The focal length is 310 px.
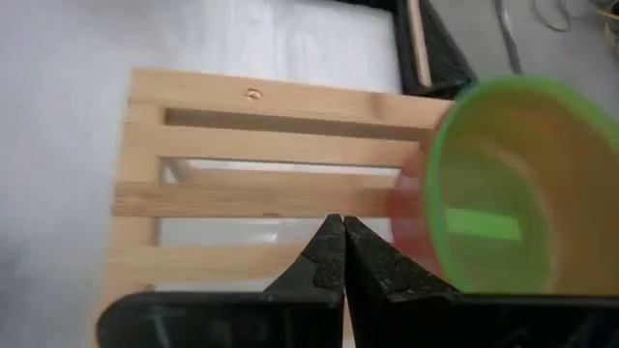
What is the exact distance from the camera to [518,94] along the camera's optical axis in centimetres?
14.1

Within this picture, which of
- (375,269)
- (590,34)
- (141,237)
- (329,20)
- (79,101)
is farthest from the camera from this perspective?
(590,34)

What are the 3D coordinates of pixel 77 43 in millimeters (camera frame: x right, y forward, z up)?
(-236, 311, 133)

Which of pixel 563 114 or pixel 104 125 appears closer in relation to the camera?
pixel 563 114

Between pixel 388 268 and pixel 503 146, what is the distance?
13.3 cm

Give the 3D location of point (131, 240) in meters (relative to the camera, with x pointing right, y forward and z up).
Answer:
(-0.073, 0.125, -0.025)

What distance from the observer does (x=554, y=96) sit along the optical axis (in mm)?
142

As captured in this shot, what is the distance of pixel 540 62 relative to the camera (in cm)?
182.4

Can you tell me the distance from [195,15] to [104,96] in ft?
0.448

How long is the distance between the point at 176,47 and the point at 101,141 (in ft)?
0.422

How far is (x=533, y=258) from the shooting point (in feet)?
0.521

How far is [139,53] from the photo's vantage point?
32.6cm

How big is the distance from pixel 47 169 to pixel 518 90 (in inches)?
13.85

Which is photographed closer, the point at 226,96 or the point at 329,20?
the point at 226,96

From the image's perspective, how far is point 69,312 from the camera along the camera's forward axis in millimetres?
247

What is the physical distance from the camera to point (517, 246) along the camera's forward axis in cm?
15.9

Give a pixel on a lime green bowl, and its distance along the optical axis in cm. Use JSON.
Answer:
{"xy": [504, 184], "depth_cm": 16.6}

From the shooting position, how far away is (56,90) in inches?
11.51
